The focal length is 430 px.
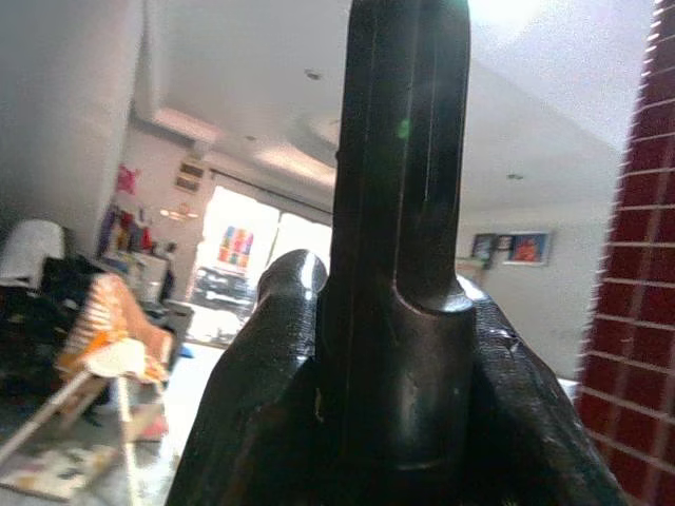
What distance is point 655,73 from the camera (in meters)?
0.598

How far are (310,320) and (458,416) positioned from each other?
2.5cm

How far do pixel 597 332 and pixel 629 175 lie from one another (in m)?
0.218

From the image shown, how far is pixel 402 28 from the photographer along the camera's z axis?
61mm

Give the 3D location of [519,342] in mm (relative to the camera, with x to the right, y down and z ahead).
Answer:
(27, 14, 64)

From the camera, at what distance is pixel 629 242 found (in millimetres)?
540

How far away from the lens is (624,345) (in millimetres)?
502

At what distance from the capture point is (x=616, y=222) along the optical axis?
0.565 meters

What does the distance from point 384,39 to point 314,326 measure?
4.3 cm

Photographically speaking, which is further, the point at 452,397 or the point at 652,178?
the point at 652,178

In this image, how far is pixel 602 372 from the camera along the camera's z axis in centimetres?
51.8

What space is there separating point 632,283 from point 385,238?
57.8cm

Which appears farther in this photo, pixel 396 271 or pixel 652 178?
pixel 652 178

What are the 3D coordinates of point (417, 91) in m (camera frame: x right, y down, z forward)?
(0.011, -0.022, 0.061)

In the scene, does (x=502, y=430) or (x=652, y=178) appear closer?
(x=502, y=430)

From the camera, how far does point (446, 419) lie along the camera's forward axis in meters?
0.058

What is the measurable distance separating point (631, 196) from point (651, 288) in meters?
0.133

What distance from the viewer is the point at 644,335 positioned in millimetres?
486

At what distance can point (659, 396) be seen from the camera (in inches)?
18.07

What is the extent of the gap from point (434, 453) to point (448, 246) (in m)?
0.029

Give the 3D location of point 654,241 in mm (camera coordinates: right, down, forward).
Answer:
(375, -9, 510)
